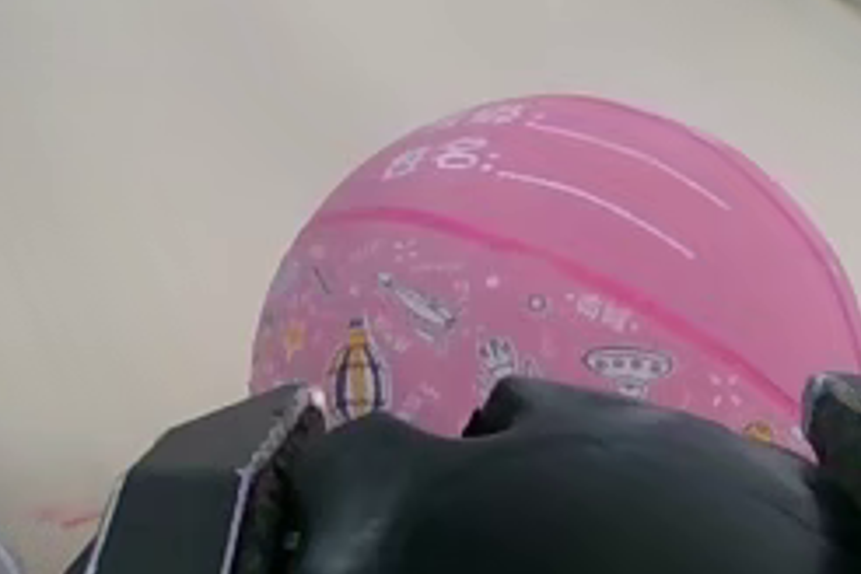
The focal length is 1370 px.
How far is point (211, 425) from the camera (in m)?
0.084
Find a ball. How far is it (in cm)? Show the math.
Pixel: (554, 236)
Edge pixels: (288, 255), (845, 277)
Size in pixels = √((845 - 288)² + (277 - 255)²) = 557 px
Actual size ≈ 14.7 cm
Distance = focal length × actual size / size in pixels = 1370 × 14.7 / 557 = 36.2 cm
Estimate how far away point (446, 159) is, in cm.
34.8
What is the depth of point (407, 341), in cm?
32.9
